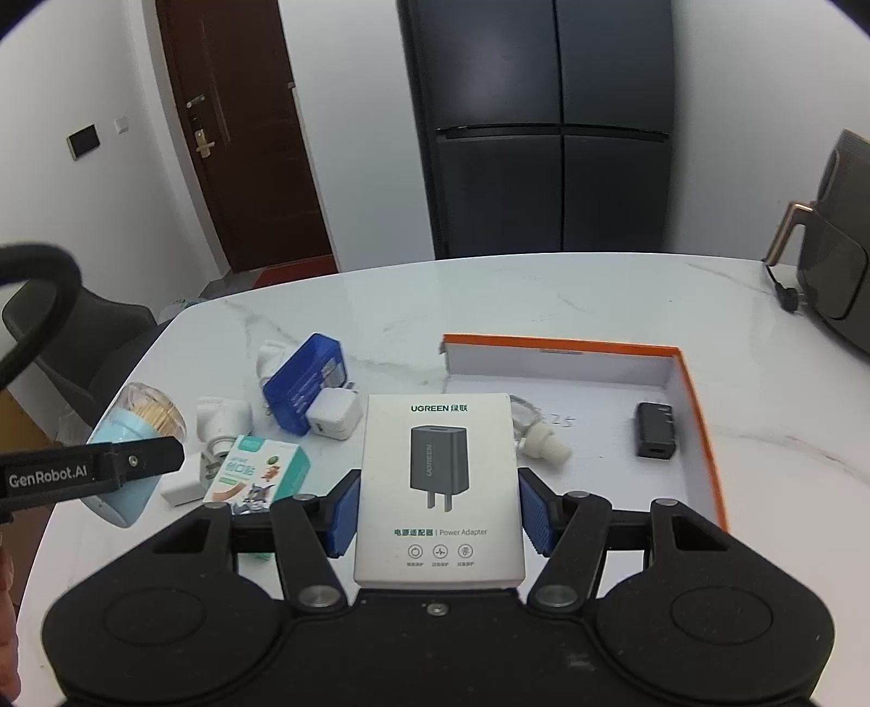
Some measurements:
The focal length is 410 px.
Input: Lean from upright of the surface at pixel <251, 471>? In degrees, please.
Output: 90
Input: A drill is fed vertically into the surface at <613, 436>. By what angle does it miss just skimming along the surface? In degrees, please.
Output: 90
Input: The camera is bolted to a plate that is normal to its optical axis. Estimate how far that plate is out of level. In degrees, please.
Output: 50
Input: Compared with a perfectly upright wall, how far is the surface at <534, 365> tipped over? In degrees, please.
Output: 5
